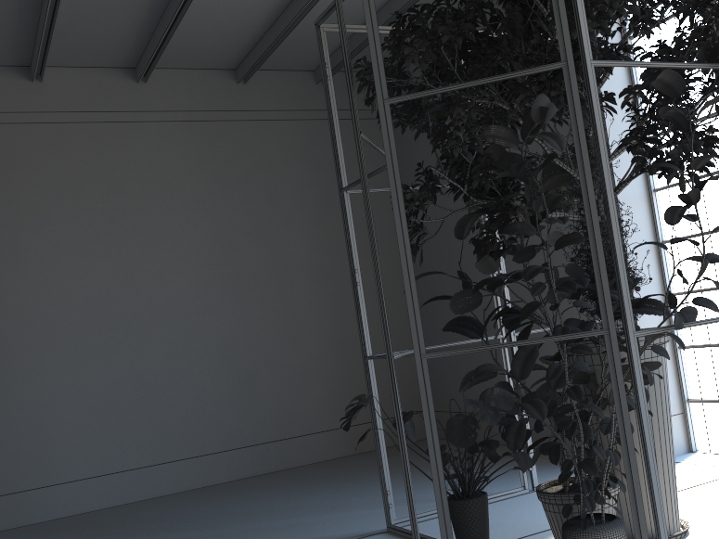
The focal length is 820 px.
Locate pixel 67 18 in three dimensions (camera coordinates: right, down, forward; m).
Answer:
(-2.49, -2.14, 7.16)

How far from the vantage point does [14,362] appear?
768 centimetres

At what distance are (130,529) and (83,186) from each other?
3.40m

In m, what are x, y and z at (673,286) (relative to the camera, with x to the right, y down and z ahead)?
(2.49, 0.13, 6.48)

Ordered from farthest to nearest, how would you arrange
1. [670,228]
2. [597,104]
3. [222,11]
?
[222,11]
[670,228]
[597,104]

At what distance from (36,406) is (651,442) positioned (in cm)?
614

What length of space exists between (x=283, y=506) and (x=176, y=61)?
4636 millimetres

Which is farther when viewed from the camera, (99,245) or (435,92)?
(99,245)

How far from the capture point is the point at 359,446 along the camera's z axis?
29.6 ft

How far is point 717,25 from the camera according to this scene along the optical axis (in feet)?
15.2

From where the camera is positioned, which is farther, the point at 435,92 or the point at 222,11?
the point at 222,11

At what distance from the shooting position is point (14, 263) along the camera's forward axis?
780 cm

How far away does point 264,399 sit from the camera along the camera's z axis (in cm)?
865

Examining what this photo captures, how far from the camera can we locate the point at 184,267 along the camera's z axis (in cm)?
848

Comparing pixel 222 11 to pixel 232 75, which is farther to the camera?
pixel 232 75

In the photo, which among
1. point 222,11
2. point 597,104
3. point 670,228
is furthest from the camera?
point 222,11

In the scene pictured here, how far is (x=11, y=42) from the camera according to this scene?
749cm

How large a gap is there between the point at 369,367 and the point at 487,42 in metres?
2.27

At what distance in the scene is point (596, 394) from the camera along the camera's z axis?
429 cm

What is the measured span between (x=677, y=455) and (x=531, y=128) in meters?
4.18

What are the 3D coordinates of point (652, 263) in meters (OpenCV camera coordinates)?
(2.33, -0.04, 6.50)

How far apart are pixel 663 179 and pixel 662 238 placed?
47 cm

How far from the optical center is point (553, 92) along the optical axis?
3871mm
